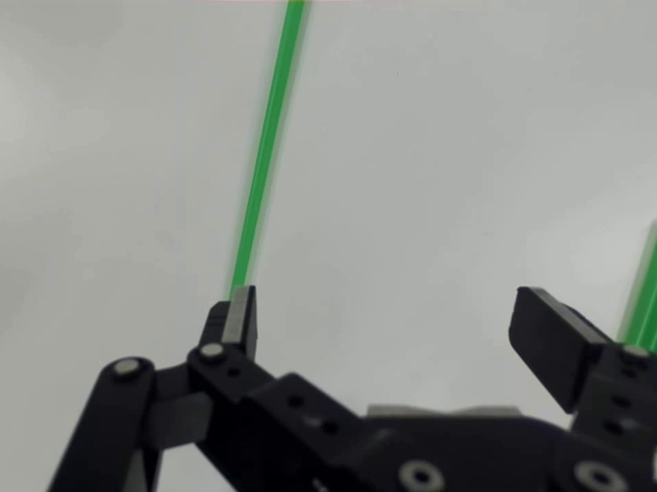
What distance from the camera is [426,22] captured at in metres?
0.230

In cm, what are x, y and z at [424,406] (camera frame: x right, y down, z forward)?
(6.6, 11.1, 33.1)

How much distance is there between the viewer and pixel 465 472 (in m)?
0.077

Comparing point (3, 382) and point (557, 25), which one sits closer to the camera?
point (557, 25)

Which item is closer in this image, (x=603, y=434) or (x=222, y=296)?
(x=603, y=434)

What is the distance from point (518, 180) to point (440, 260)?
0.061m

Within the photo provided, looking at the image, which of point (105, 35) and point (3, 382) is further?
point (3, 382)

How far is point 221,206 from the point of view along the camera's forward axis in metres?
0.277

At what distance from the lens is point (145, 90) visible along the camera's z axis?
0.252m

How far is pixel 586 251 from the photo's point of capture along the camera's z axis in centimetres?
27.7

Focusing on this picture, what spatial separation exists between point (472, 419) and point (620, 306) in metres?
0.246

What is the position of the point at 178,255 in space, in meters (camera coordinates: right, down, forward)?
(-0.096, 0.006, 0.292)

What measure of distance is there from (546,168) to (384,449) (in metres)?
0.222

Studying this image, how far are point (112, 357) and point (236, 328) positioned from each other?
251 millimetres

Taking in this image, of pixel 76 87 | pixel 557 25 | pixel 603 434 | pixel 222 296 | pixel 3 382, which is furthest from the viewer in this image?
pixel 3 382

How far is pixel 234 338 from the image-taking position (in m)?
0.120

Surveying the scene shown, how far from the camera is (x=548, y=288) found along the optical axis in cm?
28.7

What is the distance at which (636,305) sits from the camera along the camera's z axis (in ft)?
0.949

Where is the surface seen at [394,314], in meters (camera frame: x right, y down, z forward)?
(0.041, 0.044, 0.301)

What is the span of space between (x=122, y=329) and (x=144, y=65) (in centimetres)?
17.9

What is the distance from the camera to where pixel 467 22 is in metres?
0.230

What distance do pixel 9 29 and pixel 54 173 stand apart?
8.1 cm

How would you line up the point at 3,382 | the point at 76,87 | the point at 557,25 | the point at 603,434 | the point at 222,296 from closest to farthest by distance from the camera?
1. the point at 603,434
2. the point at 557,25
3. the point at 76,87
4. the point at 222,296
5. the point at 3,382
